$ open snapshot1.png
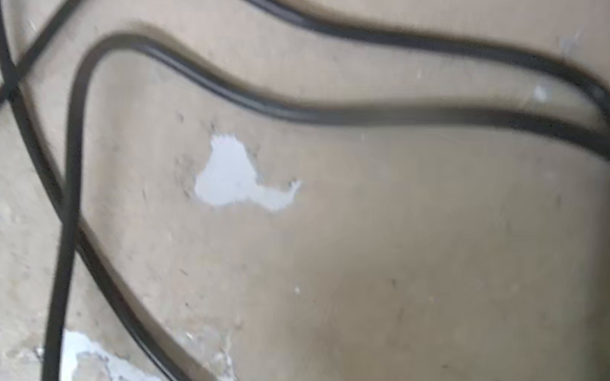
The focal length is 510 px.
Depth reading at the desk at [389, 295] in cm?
around 15.3 cm
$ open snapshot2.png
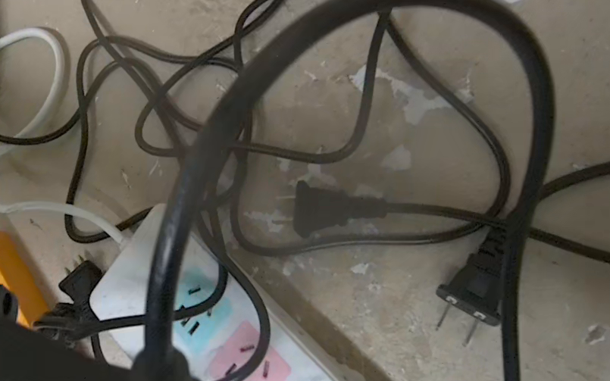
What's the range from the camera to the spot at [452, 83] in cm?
around 30.3 cm
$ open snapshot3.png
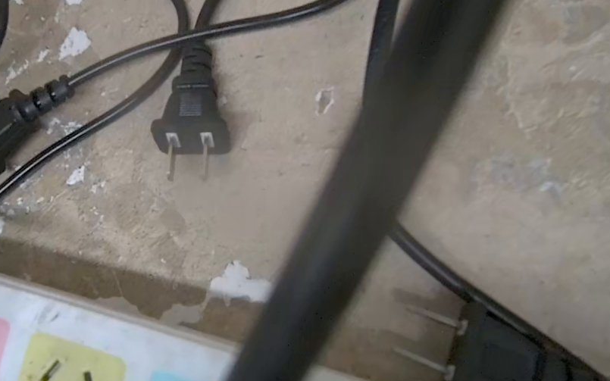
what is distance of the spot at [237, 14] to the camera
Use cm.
around 20.9 cm
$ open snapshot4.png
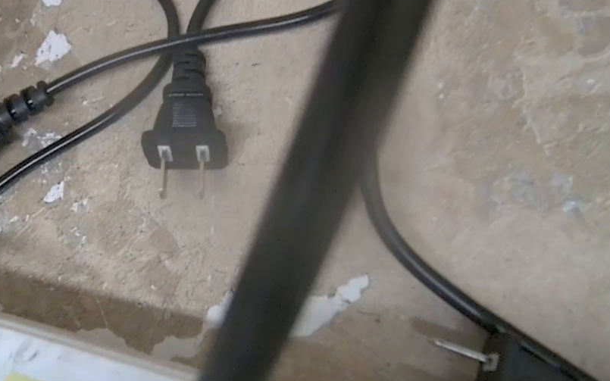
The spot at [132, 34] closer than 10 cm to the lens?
no
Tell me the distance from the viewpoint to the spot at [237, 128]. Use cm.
around 17.9 cm
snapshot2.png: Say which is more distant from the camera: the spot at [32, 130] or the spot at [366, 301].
the spot at [32, 130]
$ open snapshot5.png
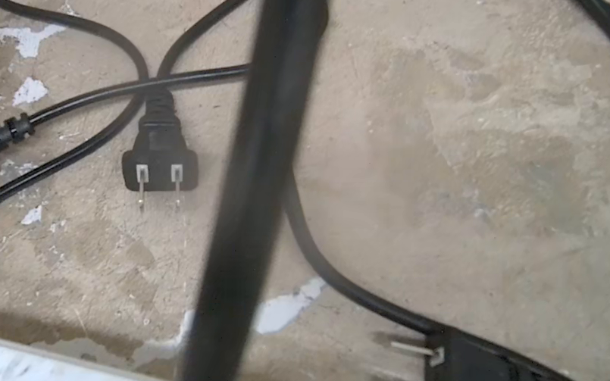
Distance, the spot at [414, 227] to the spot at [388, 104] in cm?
around 5.1 cm
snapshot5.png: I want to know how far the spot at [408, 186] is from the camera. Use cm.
around 20.5 cm
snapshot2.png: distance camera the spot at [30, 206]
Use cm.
around 34.8 cm
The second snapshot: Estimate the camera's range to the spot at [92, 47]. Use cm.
around 36.7 cm
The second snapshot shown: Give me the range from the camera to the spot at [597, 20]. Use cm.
around 29.4 cm
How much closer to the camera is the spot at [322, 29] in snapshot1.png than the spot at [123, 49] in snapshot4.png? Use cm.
2.8 cm
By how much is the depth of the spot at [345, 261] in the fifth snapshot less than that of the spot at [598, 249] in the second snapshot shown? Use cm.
7.9 cm
